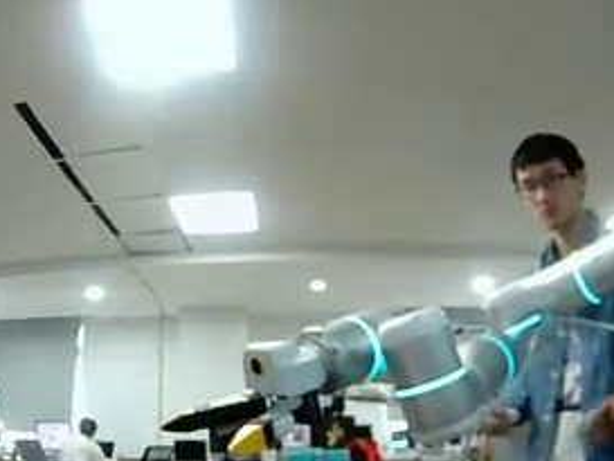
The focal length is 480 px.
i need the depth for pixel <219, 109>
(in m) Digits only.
2.48
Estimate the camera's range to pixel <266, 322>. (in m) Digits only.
5.33
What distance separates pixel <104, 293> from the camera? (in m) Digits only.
4.69
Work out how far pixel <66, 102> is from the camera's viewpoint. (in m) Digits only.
2.22
